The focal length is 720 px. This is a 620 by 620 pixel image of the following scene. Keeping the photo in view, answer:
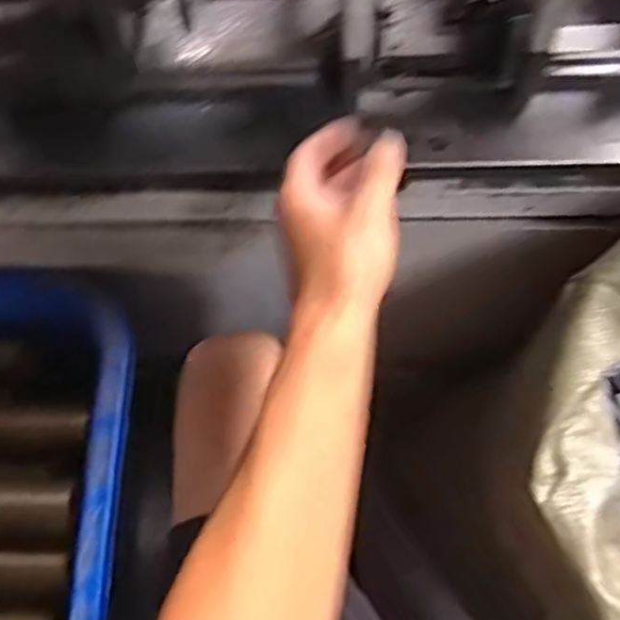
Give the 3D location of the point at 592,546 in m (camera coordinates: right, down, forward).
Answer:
(0.175, 0.147, 0.491)

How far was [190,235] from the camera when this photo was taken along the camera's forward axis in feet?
2.064

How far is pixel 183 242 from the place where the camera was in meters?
0.637

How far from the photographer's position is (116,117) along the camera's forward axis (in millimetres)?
571

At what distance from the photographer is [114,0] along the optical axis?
47.1 centimetres

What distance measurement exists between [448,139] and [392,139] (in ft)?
0.445

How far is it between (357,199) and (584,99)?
0.259 m

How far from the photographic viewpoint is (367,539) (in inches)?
36.27

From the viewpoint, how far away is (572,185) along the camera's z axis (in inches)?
23.27

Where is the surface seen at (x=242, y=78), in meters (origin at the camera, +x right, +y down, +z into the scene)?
(-0.057, -0.193, 0.582)

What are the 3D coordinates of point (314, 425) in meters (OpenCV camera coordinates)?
(0.001, 0.059, 0.383)

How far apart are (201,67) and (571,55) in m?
0.296

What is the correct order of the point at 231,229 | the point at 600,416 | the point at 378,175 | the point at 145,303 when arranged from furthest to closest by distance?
the point at 145,303
the point at 231,229
the point at 600,416
the point at 378,175

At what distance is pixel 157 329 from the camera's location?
855 millimetres

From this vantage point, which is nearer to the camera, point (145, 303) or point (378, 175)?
point (378, 175)

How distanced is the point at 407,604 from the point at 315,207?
2.114 ft

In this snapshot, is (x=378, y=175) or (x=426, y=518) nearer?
(x=378, y=175)

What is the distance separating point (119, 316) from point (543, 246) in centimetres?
47.9

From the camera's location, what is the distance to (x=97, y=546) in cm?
57.3

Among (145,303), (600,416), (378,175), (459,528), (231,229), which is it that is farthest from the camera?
(459,528)

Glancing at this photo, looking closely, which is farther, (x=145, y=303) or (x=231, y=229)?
(x=145, y=303)

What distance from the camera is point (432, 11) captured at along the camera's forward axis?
622 millimetres

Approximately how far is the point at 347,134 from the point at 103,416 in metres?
0.324
